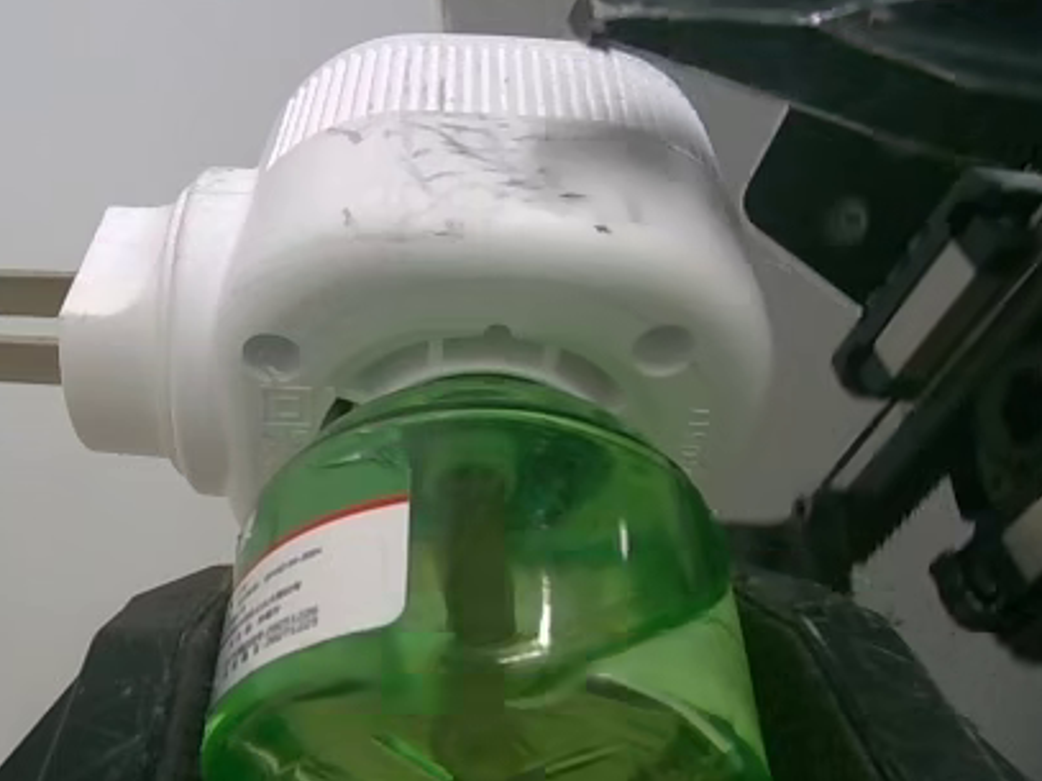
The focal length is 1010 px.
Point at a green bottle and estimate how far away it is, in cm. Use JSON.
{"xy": [487, 713], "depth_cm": 6.6}
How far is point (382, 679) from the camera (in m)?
0.065
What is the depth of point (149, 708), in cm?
7.0
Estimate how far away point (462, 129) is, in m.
0.091
